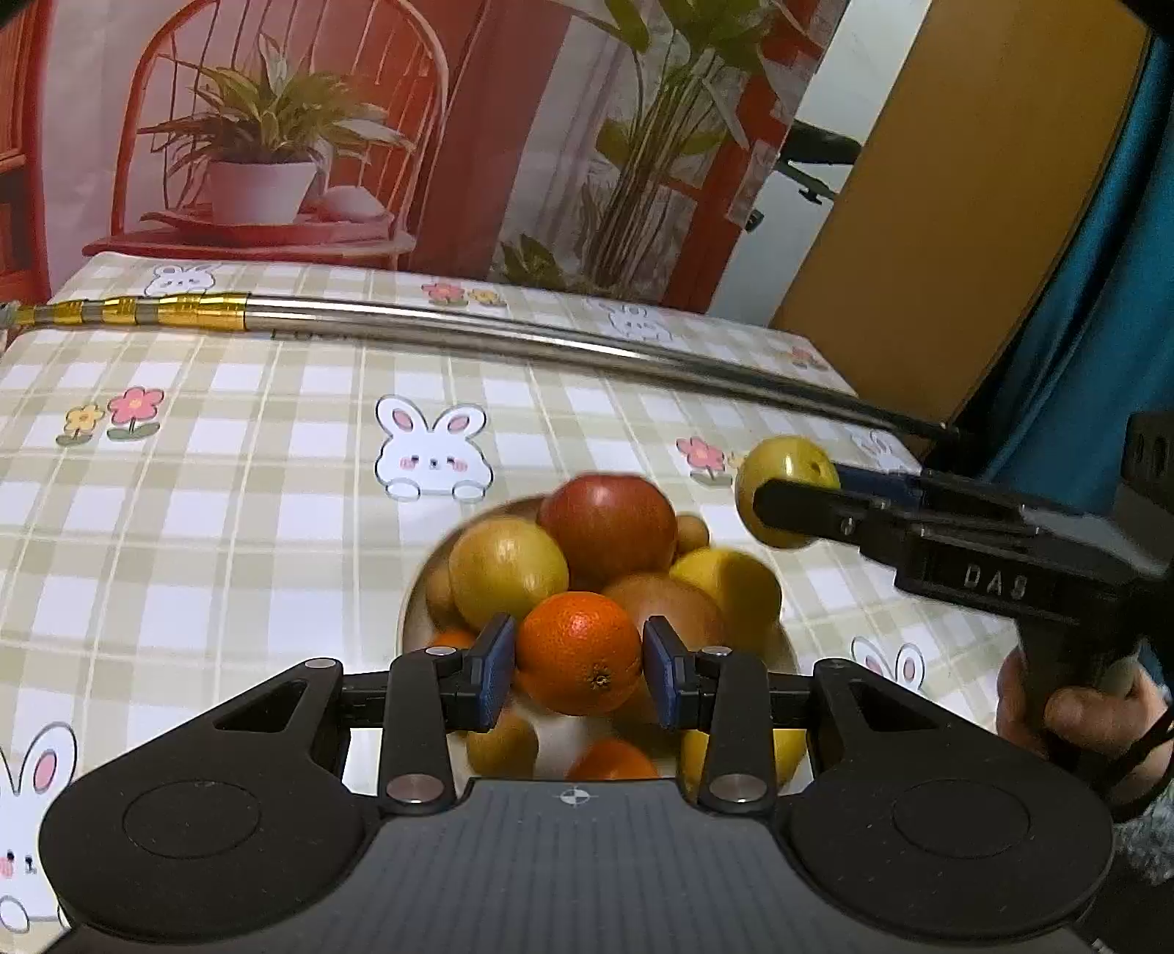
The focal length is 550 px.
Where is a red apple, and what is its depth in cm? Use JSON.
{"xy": [613, 525], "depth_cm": 22.1}
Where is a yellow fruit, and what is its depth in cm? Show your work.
Location: (507, 564)
Opposite edges: (454, 602), (550, 536)
Size in the image = √((550 − 454)² + (602 − 536)²) = 116 px
Physical size ≈ 4.1 cm
Depth = focal length × physical size ÷ size in the image = 550 × 4.1 ÷ 116 = 19.4 cm
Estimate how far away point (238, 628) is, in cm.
18.9
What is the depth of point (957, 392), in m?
0.592
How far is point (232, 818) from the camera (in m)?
0.046
